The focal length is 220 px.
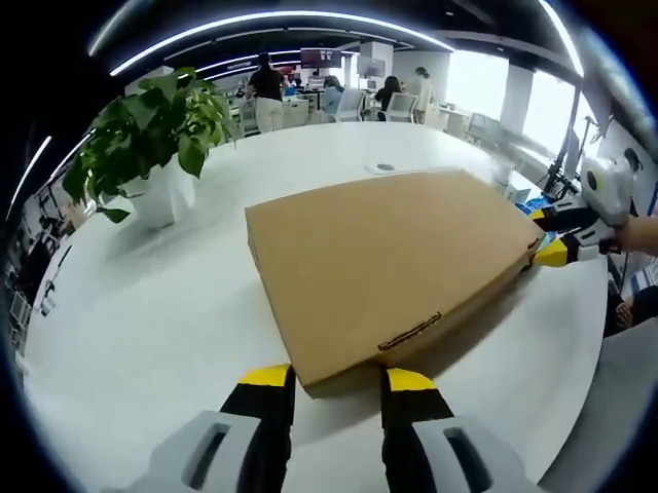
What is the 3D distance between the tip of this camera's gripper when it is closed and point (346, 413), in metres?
0.072

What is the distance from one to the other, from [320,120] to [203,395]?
2.914 metres

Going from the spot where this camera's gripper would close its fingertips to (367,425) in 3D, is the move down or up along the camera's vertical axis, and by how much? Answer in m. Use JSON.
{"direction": "down", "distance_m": 0.077}

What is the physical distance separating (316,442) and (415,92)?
3.682 metres

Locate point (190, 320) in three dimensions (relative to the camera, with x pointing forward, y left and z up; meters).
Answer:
(0.199, 0.169, -0.060)

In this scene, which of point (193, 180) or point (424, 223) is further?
point (193, 180)

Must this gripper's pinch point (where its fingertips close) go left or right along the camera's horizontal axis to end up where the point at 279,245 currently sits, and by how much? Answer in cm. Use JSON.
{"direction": "left", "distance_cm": 3.8}

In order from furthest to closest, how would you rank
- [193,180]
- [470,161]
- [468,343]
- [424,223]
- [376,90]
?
[376,90], [470,161], [193,180], [468,343], [424,223]

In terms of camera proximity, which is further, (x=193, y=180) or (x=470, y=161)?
(x=470, y=161)

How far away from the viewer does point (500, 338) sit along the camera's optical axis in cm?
18.4

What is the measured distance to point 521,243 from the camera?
0.153m

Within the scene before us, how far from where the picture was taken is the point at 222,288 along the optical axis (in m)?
0.231

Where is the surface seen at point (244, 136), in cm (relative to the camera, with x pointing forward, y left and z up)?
(224.5, 124.9, 173.6)

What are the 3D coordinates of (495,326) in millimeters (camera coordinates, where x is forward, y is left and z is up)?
(194, -177, -66)

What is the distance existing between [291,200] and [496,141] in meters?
3.188

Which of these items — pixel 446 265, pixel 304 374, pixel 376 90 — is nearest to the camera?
pixel 304 374

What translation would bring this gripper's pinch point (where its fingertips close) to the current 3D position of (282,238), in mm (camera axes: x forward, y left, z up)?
(22, 37, 71)

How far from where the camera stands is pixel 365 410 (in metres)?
0.150

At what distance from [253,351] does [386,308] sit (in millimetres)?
140

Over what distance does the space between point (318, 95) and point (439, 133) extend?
2222 mm

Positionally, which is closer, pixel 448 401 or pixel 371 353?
pixel 371 353

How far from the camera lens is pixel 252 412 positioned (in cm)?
6.2

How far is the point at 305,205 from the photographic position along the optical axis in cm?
16.9

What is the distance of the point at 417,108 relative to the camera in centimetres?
248.5

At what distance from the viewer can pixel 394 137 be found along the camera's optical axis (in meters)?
0.683

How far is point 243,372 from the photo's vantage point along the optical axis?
0.169 m

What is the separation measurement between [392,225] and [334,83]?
281.4 centimetres
